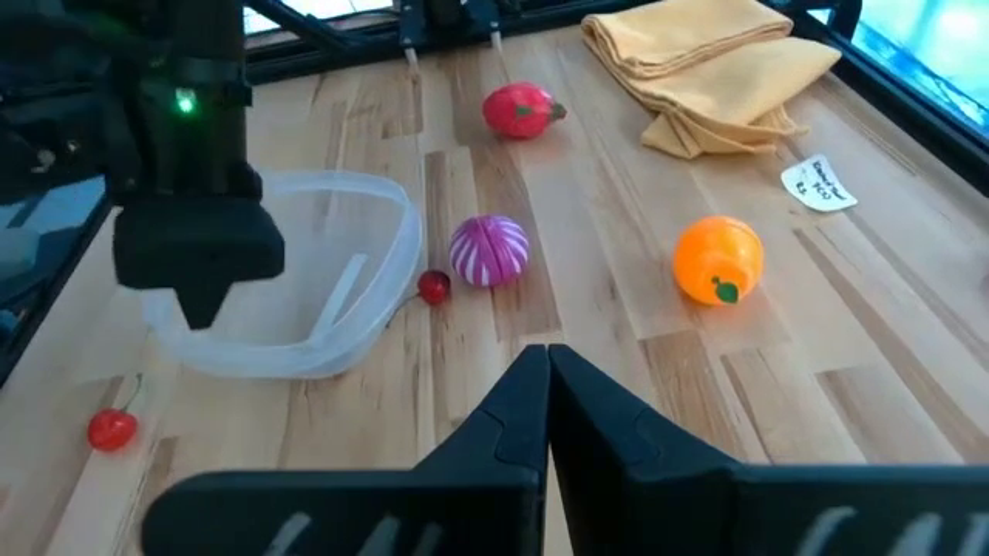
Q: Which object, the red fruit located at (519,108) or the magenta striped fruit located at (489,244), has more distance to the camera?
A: the red fruit
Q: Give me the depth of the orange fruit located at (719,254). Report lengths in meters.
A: 0.305 m
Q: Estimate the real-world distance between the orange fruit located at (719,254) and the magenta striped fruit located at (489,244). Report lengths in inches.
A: 5.8 in
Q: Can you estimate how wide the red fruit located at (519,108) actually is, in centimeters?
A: 5.8 cm
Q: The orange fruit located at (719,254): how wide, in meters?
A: 0.052 m
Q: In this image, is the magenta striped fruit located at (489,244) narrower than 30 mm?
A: no
